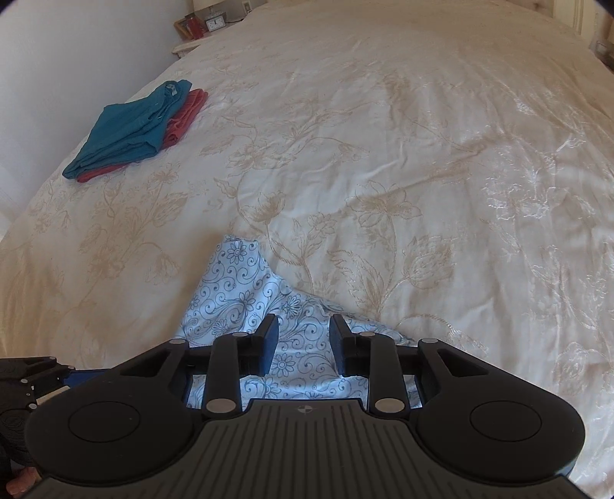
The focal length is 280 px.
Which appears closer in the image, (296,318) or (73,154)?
(296,318)

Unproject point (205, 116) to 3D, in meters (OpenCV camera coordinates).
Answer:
(-0.192, -0.278, 0.491)

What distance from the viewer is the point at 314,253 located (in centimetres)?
28.6

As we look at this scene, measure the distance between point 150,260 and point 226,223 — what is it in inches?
4.37

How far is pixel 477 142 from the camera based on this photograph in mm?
318

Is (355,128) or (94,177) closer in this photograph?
(355,128)

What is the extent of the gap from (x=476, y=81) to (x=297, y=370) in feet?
1.941

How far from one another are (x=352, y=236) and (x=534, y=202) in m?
0.233

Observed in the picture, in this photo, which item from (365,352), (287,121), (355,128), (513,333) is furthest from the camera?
(287,121)

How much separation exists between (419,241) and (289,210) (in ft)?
0.470

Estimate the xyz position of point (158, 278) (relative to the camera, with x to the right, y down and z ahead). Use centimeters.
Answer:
(-17.2, 2.5, 30.9)

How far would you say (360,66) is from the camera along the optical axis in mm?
486

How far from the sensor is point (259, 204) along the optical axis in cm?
33.0

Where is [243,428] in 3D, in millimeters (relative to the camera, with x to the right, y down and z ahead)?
(-12, 35, 50)

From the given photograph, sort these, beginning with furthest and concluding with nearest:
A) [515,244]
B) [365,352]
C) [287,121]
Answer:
[287,121] > [515,244] > [365,352]

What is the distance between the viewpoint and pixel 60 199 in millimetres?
469

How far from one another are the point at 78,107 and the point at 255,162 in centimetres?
133.3

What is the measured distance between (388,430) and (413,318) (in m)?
0.199

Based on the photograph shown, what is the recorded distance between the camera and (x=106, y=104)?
107.0cm

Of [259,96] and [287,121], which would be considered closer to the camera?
[287,121]

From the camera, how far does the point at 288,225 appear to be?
1.009 ft

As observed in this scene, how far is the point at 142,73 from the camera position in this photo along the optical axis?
1187 mm

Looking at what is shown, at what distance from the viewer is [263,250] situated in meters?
0.299
